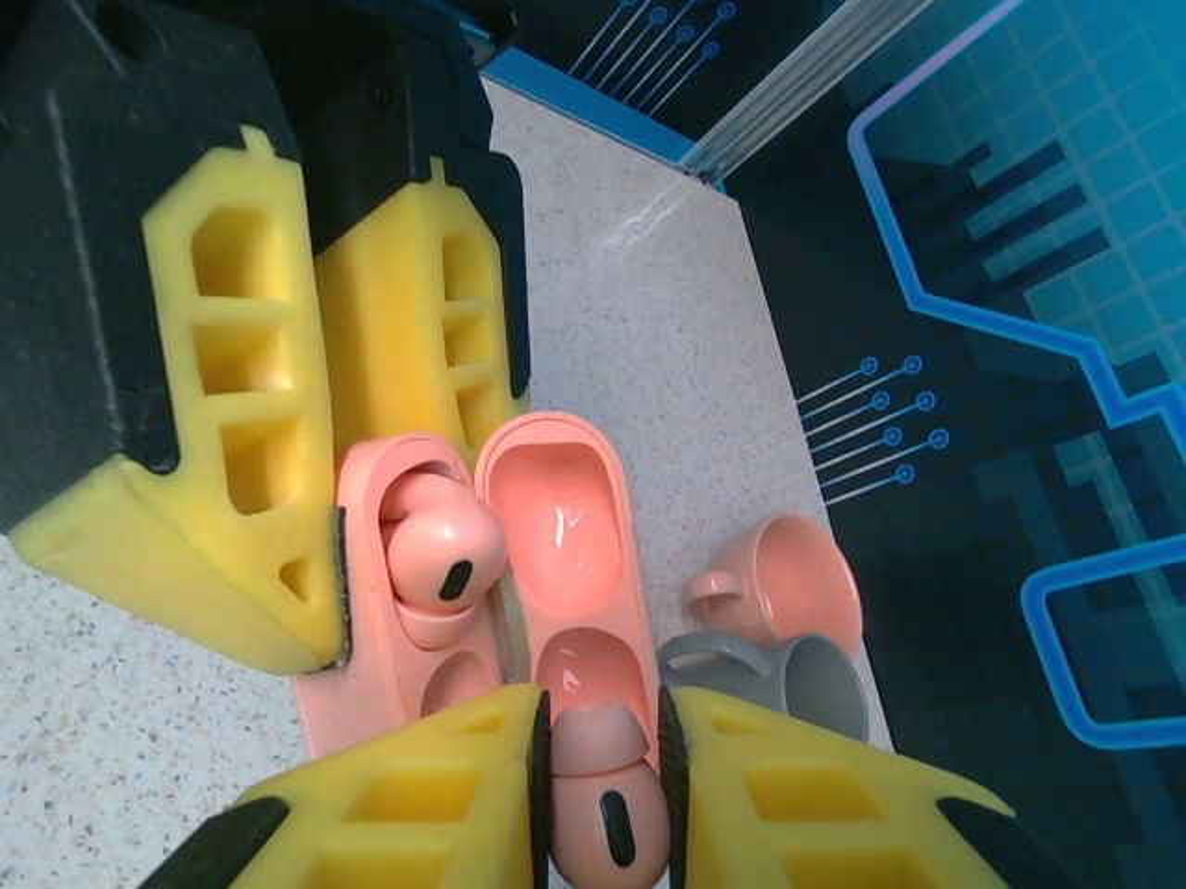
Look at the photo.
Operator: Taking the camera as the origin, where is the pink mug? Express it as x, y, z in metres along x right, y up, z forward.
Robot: (0.143, -0.100, 0.558)
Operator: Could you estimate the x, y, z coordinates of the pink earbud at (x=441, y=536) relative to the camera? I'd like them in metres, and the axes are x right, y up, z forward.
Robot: (-0.019, -0.010, 0.089)
